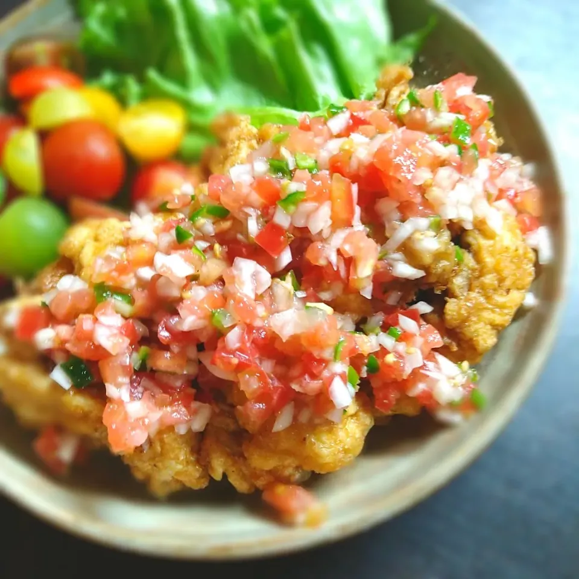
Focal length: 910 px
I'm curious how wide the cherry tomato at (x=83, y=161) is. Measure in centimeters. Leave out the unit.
2.8
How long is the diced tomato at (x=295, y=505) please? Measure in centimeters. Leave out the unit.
1.7
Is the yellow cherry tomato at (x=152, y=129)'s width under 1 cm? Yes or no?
no
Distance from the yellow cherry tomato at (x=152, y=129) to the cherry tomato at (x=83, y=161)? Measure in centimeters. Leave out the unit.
2.6
